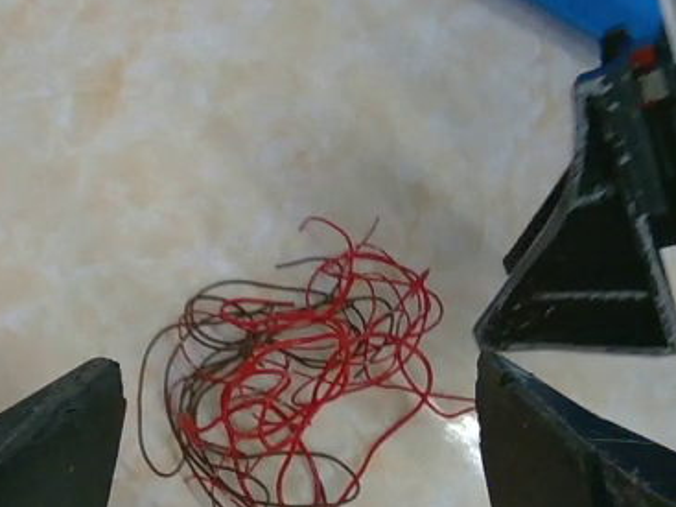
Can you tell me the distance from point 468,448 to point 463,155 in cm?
18.0

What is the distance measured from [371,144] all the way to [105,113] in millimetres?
165

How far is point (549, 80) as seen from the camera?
49.0cm

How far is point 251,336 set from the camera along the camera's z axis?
1.295 feet

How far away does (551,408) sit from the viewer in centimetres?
11.3

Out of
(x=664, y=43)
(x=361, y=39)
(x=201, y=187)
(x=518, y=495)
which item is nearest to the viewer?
(x=518, y=495)

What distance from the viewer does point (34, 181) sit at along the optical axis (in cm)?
41.5

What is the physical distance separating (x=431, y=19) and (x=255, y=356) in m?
0.26

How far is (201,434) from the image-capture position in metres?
0.38

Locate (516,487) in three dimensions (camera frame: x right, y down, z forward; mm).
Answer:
(30, 39, 121)

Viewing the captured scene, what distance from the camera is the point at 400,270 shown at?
425 mm

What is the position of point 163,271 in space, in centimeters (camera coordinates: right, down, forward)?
(-10.0, 1.1, 40.6)

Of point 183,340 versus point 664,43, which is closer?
point 664,43

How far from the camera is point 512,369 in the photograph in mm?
134

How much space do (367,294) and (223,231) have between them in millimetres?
91

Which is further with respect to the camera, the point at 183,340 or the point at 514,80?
the point at 514,80

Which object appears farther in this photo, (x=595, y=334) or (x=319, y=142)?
(x=319, y=142)

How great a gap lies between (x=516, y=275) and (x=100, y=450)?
0.19m

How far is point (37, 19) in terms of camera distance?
455 millimetres

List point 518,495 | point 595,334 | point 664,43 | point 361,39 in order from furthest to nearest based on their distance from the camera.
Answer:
point 361,39 → point 595,334 → point 664,43 → point 518,495

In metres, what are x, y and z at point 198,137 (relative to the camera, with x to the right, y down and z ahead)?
(-0.086, -0.071, 0.440)

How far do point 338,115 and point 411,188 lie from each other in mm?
67

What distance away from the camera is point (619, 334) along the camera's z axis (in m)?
0.27
